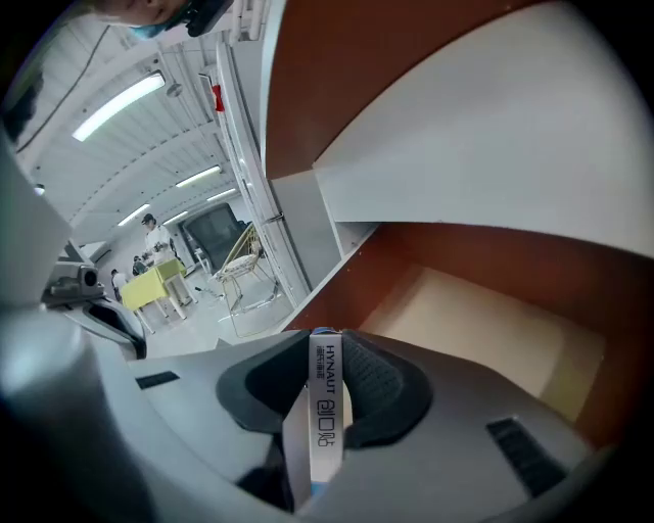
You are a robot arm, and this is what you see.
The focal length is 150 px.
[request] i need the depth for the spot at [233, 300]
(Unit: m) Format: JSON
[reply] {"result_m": 1.763}
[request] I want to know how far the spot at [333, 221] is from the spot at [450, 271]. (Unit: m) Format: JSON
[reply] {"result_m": 0.174}
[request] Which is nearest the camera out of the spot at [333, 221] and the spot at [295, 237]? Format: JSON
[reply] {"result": "spot at [333, 221]"}
